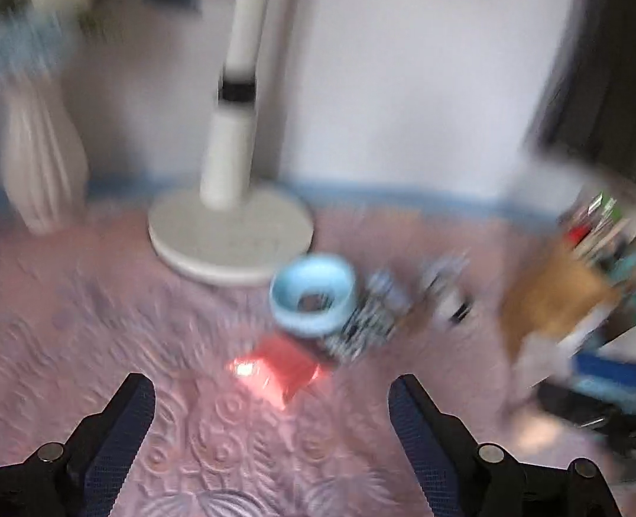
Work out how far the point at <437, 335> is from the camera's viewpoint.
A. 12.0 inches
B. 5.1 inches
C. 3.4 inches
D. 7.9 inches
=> A
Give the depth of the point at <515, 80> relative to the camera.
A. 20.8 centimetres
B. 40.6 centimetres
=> B
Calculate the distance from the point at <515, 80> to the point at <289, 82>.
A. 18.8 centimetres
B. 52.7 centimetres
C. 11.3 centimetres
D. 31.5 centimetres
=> D
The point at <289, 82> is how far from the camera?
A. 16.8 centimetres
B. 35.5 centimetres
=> B
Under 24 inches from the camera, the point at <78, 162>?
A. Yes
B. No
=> A
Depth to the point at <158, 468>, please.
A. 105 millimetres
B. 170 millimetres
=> B
